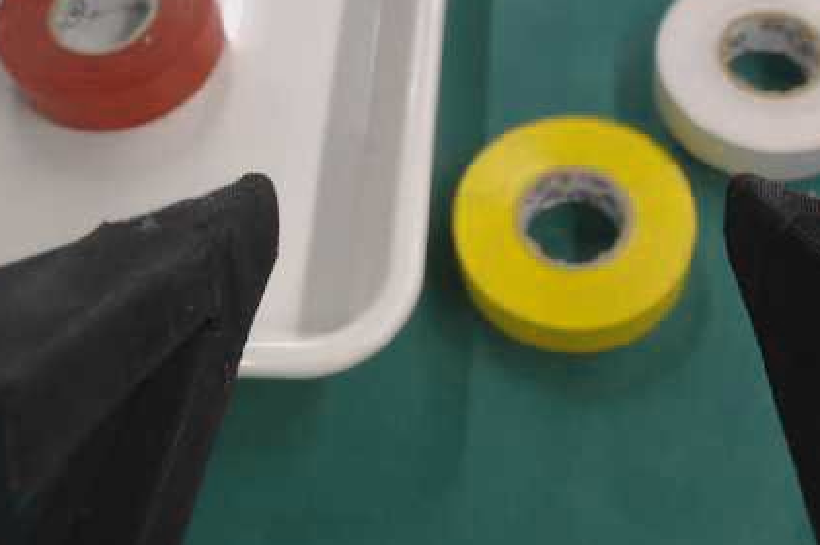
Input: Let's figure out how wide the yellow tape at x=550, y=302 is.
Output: I'd put it at 7.4 centimetres.
